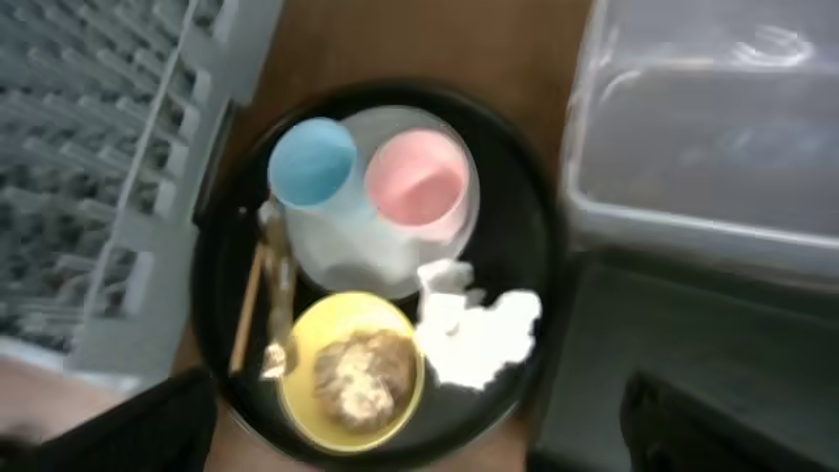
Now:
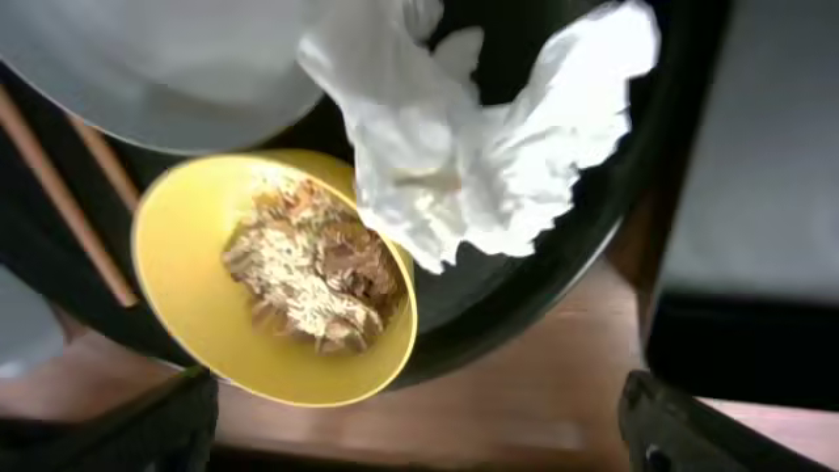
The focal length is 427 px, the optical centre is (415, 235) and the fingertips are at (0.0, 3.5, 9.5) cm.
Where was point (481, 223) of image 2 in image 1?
[464, 358]
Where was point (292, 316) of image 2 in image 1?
[343, 395]
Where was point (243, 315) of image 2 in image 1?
[310, 392]
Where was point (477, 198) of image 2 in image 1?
[466, 343]
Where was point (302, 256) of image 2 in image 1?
[365, 363]
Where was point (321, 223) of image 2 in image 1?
[384, 350]
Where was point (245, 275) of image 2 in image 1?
[323, 370]
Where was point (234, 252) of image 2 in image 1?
[323, 355]
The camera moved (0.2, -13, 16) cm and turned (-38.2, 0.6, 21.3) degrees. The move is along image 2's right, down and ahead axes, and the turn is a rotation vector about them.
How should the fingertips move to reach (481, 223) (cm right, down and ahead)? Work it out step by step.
In image 1: (464, 358)
Lens distortion: small
With the camera's turn undone = (464, 358) rotated by (38.2, -0.6, -21.3) degrees = (449, 41)
Disparity in y = 41 - 223 = -182 px
Pixels from centre = 41 - 235 = -194 px
Depth = (focal length × move down - pixels from centre × move ahead) / disparity = (427 × (-13) - (-194) × 16) / (-182) = (-5551 - (-3104)) / (-182) = -2447 / (-182) = 13.4 cm
Right of the camera = (x - centre x) × depth / focal length = (481 - 415) × 13.4 / 427 = 2.1 cm
Down from the camera = (y - centre y) × depth / focal length = (223 - 235) × 13.4 / 427 = -0.4 cm
From the fingertips = (right, down, depth) - fingertips = (2.1, -0.4, 13.4) - (0.0, 3.5, 9.5) = (2.1, -3.9, 3.9) cm
Between the fingers? no
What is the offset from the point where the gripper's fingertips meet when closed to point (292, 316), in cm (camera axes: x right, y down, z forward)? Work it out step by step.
In image 1: (343, 395)
Lens distortion: small
With the camera's turn undone = (343, 395) rotated by (38.2, -0.6, -21.3) degrees = (349, 122)
Disparity in y = 122 - 316 = -194 px
Pixels from centre = 122 - 235 = -113 px
Depth = (focal length × move down - pixels from centre × move ahead) / disparity = (427 × (-13) - (-113) × 16) / (-194) = (-5551 - (-1808)) / (-194) = -3743 / (-194) = 19.3 cm
Right of the camera = (x - centre x) × depth / focal length = (292 - 415) × 19.3 / 427 = -5.6 cm
Down from the camera = (y - centre y) × depth / focal length = (316 - 235) × 19.3 / 427 = 3.7 cm
From the fingertips = (right, down, depth) - fingertips = (-5.6, 3.7, 19.3) - (0.0, 3.5, 9.5) = (-5.6, 0.2, 9.8) cm
Between the fingers? no
